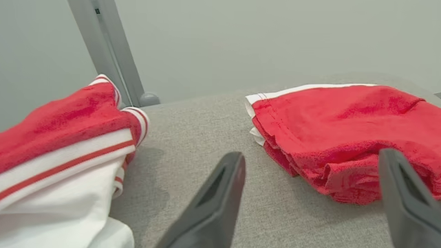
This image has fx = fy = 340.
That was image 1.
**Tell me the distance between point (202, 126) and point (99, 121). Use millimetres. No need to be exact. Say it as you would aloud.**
one hundred forty-one millimetres

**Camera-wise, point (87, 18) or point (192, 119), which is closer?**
point (192, 119)

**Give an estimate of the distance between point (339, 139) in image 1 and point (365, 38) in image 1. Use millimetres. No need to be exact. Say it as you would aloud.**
six hundred fifteen millimetres

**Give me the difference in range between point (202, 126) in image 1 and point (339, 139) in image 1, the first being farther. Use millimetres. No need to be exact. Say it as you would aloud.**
one hundred forty-seven millimetres

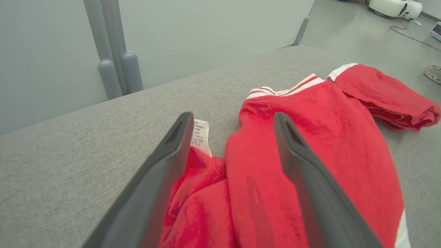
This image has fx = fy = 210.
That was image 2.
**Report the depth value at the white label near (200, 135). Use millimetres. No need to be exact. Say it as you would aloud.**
two hundred twenty-four millimetres

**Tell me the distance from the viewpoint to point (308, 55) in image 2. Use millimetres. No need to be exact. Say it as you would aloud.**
four hundred seventeen millimetres

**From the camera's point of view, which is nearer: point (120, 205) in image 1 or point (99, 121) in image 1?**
point (99, 121) in image 1

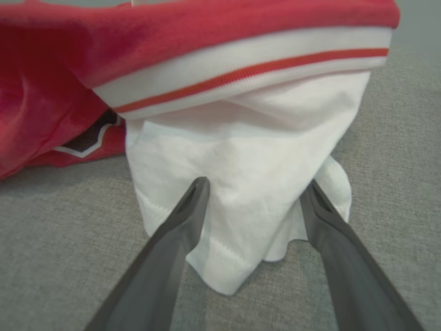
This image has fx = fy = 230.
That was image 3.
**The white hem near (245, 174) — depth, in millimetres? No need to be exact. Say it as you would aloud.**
ninety-five millimetres

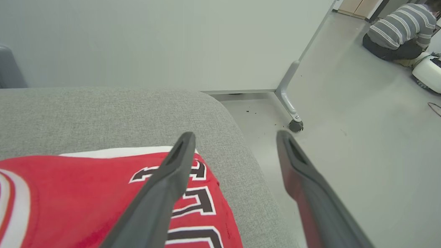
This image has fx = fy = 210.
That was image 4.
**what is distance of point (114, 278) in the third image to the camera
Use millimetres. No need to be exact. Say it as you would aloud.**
one hundred seven millimetres

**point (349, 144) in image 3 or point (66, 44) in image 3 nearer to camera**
point (66, 44) in image 3

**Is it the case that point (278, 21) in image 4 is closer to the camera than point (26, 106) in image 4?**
no

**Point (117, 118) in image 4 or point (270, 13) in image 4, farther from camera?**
point (270, 13) in image 4

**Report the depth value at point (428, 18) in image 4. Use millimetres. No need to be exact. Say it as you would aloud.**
one thousand six hundred fifteen millimetres

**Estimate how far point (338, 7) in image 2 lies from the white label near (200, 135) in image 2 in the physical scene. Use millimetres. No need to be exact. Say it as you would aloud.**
two thousand four hundred six millimetres

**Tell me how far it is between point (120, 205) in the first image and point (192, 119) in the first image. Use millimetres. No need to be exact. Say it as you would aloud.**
one hundred thirty-three millimetres

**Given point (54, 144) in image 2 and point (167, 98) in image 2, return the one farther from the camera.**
point (167, 98) in image 2

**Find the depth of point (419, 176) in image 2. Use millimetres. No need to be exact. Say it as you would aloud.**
two hundred forty-two millimetres

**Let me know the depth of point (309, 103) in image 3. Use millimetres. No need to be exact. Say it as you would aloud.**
eighty-six millimetres

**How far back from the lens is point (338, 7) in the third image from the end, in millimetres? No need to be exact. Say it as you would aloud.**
one thousand nine hundred seventeen millimetres

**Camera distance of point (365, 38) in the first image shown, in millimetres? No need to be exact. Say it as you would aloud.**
seven hundred thirty-seven millimetres

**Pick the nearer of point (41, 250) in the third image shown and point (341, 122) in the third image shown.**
point (341, 122) in the third image shown

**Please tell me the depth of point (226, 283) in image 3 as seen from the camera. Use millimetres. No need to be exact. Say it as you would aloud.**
ninety-seven millimetres

